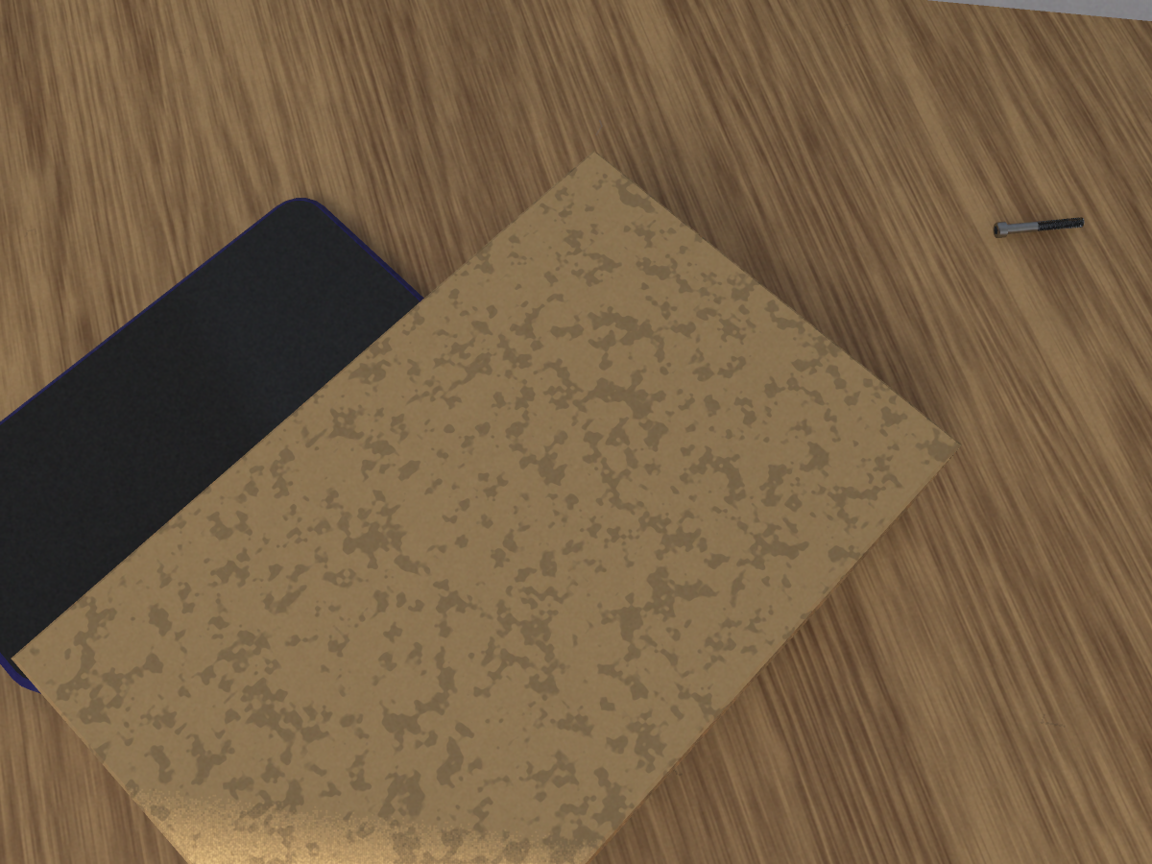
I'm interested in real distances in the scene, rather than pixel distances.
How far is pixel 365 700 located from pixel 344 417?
0.065 m

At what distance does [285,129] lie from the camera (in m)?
0.357

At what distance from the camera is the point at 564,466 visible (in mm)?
268

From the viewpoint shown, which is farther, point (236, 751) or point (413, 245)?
point (413, 245)

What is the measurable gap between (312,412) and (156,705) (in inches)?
2.84

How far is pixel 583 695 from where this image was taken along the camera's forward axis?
24.9cm

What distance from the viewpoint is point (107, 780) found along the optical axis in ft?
0.934

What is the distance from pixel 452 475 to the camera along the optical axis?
0.877 feet

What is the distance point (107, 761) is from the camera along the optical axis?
0.243 m

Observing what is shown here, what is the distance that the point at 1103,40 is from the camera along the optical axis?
0.372 meters

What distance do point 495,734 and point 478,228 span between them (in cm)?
15.7

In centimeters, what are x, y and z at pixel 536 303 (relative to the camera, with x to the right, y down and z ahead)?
(-1.0, -3.1, 28.4)

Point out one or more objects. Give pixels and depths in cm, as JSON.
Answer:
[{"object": "box", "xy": [493, 558], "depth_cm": 26.0}, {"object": "phone", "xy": [178, 404], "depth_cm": 31.3}]

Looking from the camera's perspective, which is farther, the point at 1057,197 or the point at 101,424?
the point at 1057,197

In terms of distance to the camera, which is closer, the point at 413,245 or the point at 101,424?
the point at 101,424

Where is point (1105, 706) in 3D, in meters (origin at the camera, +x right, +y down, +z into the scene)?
(0.131, 0.068, 0.293)

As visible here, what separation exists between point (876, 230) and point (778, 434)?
10.3 centimetres

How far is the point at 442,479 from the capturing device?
0.876 feet
